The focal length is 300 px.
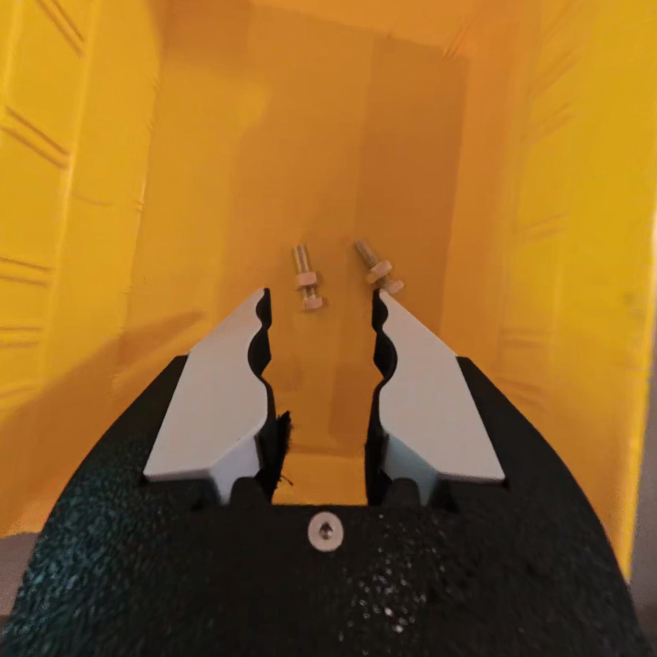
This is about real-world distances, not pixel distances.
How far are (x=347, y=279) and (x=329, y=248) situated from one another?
22 millimetres

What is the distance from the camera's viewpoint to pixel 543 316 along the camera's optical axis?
12.6 centimetres

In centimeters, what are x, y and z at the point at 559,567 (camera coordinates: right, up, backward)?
(3.7, -3.9, -5.1)

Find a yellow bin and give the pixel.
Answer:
(79, 195)

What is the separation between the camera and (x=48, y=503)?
12.8cm

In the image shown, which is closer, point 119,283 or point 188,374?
point 188,374

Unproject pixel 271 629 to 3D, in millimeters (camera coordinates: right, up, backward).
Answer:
(-8, -40, -41)

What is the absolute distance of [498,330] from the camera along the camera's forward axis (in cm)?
14.8

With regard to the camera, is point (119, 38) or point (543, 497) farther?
point (119, 38)

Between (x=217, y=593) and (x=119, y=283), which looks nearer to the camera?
(x=217, y=593)

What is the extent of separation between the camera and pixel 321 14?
0.175 m

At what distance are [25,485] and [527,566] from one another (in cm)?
16.7

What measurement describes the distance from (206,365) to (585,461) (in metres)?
0.129

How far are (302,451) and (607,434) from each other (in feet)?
0.458

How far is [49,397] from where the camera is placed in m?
0.123

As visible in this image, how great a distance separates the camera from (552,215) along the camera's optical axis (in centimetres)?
12.7

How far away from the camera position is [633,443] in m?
0.095

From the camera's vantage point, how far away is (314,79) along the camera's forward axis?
7.01 inches
